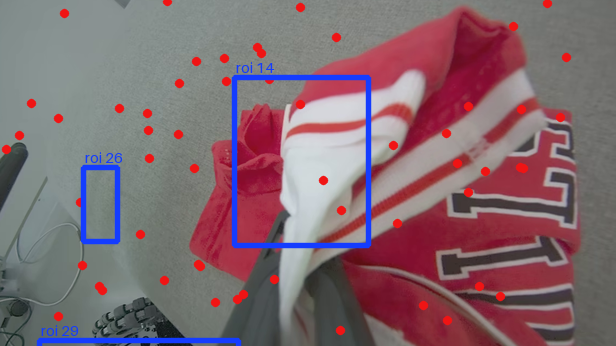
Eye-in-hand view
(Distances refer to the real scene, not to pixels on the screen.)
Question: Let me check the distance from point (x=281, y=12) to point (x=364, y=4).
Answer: 79 mm

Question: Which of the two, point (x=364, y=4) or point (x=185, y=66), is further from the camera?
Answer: point (x=185, y=66)

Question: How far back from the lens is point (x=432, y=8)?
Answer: 196 mm

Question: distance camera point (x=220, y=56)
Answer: 264 mm

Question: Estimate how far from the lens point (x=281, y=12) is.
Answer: 249 mm

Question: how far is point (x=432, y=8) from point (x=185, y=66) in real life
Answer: 238 mm

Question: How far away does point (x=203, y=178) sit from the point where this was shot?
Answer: 230 mm

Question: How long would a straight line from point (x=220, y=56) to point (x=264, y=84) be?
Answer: 70 mm

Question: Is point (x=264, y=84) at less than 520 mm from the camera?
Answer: yes

